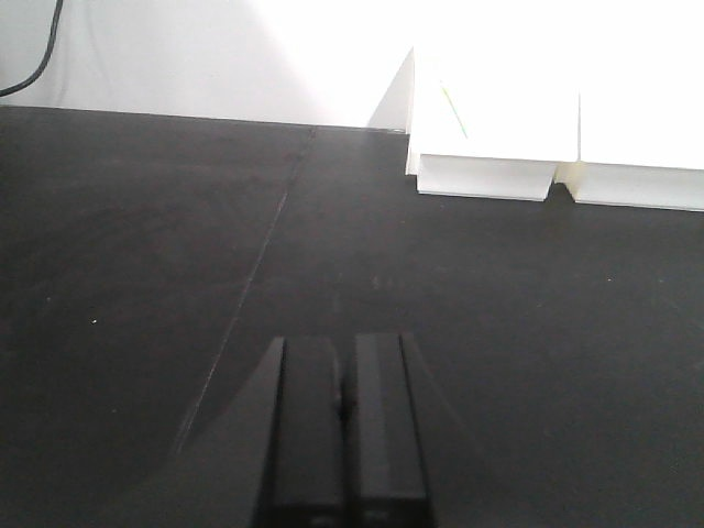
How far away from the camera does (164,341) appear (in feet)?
1.191

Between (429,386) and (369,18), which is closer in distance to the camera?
(429,386)

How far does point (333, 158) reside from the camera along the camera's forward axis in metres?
0.647

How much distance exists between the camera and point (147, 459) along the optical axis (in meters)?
0.285

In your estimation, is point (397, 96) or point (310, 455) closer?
point (310, 455)

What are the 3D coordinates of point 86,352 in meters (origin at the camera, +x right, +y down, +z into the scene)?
(-0.163, 0.071, 0.352)

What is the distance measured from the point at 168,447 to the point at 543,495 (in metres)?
0.194

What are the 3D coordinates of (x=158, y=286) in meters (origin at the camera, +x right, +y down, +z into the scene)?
(-0.139, 0.034, 0.417)

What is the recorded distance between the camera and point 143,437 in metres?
0.297

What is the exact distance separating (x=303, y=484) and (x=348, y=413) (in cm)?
1.8

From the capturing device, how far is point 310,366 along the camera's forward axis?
0.329 feet

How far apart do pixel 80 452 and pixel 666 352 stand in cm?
36.3

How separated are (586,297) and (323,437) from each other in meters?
0.383

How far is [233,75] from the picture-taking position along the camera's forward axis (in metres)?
0.733

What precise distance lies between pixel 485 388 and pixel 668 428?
3.97 inches

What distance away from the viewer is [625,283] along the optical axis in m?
0.435

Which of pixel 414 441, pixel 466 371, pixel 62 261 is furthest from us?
pixel 62 261

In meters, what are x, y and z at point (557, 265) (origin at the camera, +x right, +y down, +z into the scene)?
(0.180, 0.020, 0.454)

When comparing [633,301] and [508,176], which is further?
[508,176]

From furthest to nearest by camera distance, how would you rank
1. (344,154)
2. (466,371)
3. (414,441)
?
(344,154), (466,371), (414,441)

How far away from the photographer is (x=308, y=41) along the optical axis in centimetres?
70.3

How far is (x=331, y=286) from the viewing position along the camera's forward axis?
16.63 inches

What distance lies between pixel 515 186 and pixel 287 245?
0.242m
